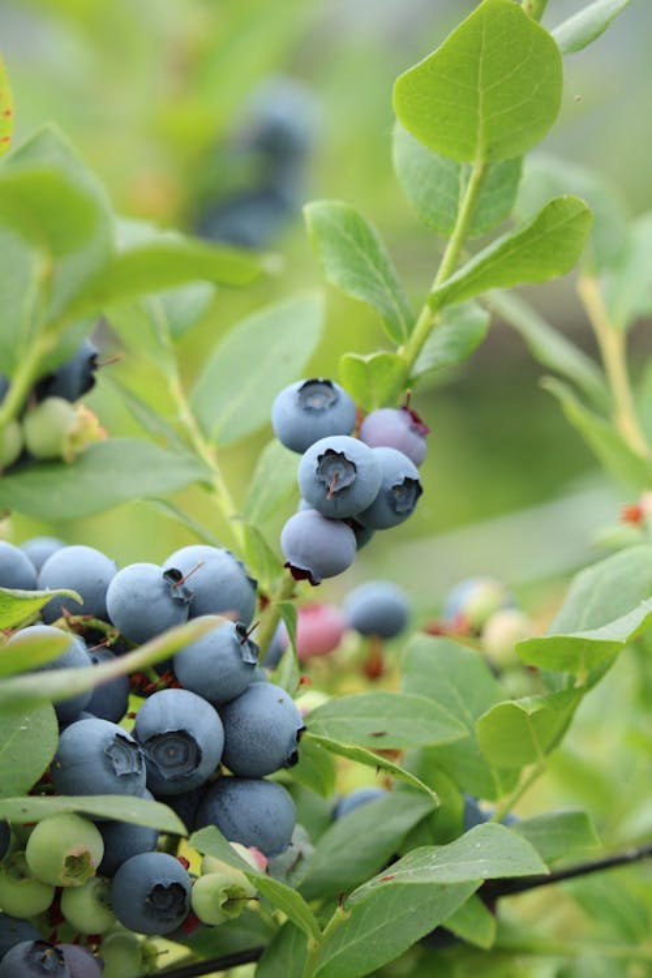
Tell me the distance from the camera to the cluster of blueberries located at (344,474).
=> 35.4 centimeters
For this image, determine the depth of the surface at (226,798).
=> 36.1 centimeters
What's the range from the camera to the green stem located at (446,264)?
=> 38.9 centimeters
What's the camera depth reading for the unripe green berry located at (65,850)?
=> 33.5 centimeters
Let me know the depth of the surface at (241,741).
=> 35.7 centimeters
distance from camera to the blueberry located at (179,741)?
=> 34.9 centimeters
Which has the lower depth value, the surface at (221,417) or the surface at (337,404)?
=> the surface at (337,404)
